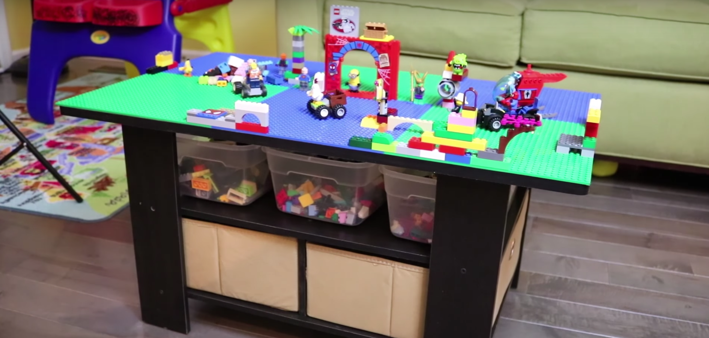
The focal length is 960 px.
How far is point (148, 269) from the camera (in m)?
1.82
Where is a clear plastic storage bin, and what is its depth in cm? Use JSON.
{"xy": [325, 187], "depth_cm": 172.5}
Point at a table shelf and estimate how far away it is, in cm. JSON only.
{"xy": [310, 229], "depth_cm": 168.3}
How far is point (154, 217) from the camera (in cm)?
176.4
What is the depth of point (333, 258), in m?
1.69
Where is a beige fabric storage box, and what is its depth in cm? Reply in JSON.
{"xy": [242, 264], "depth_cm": 175.8}
